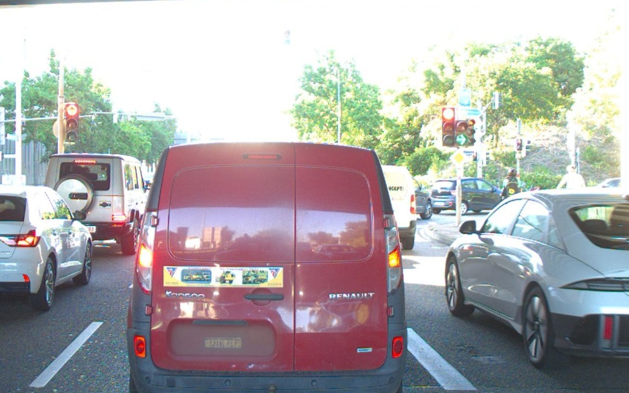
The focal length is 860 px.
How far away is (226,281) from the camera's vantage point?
16.3 feet

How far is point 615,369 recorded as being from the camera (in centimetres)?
706

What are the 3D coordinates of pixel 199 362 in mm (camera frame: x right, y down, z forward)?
(-665, 914, 4982)

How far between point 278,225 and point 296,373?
2.69 ft

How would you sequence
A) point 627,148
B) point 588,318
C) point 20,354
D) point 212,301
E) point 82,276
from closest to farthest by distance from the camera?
point 212,301, point 588,318, point 20,354, point 82,276, point 627,148

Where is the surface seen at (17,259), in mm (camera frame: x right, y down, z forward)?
(-3319, 679, 9521)

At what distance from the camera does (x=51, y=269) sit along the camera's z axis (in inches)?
394

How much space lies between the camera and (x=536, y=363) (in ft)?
25.1

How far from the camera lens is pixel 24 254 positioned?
9570 millimetres

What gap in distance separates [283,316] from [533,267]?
349 centimetres

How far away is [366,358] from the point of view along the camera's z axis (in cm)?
514

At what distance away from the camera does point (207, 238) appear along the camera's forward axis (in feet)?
16.5

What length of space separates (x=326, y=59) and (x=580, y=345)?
2729 inches

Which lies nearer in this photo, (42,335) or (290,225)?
(290,225)

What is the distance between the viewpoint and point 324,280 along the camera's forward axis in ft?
16.7

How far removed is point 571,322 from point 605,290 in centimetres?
43

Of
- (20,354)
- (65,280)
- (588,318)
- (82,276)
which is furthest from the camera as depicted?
(82,276)

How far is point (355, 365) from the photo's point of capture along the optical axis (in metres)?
5.11

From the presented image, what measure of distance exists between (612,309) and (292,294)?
8.98 feet

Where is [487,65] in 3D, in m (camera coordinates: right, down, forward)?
(14.00, -10.14, 70.92)

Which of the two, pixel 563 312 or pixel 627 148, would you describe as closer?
pixel 563 312

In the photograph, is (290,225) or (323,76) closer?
(290,225)

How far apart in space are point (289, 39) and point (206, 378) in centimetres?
2175
